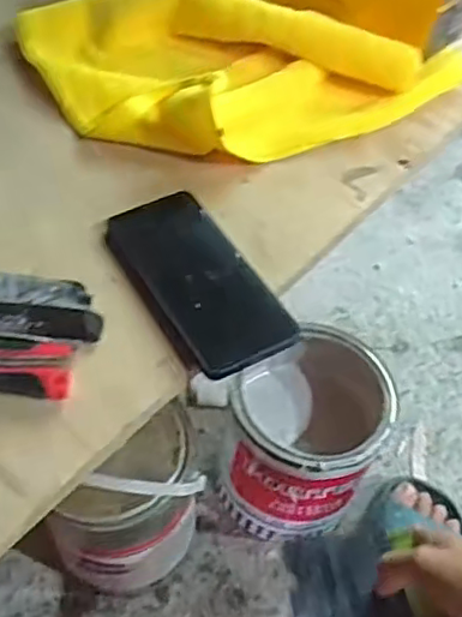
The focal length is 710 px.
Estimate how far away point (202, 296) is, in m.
0.522
